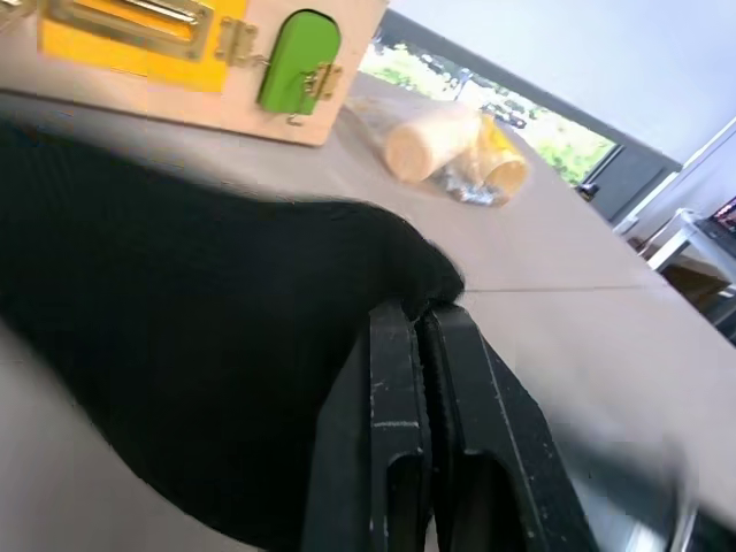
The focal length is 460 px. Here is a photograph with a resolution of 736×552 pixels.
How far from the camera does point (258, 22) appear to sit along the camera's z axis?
0.932ft

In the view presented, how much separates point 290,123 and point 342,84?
0.164 ft

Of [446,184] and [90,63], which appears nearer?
[90,63]

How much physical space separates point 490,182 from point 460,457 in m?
0.446

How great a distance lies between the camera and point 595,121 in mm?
1119

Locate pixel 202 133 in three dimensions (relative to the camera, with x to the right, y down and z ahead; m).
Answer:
(-0.118, -0.104, 0.324)

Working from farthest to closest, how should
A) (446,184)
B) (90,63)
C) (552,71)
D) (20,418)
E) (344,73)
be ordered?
(552,71) → (446,184) → (344,73) → (90,63) → (20,418)

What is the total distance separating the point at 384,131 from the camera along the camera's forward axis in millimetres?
429

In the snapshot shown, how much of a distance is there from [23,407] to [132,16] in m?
0.215

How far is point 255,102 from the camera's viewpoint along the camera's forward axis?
327 millimetres

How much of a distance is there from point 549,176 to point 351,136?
38.7 cm

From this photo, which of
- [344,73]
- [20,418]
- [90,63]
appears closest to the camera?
[20,418]

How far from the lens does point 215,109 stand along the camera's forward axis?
0.318m

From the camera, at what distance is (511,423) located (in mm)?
62

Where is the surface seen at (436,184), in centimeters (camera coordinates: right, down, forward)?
(7.0, -9.6, 45.9)

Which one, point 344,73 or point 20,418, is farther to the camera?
point 344,73

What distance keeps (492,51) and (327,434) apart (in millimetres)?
1019

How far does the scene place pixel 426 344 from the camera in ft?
0.261

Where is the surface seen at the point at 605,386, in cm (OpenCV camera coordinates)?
(18.1, 8.2, 34.2)

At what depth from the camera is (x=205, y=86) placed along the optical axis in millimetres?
301

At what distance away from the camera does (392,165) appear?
427 mm

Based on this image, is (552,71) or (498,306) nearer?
(498,306)

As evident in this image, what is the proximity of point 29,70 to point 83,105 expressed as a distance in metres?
0.032
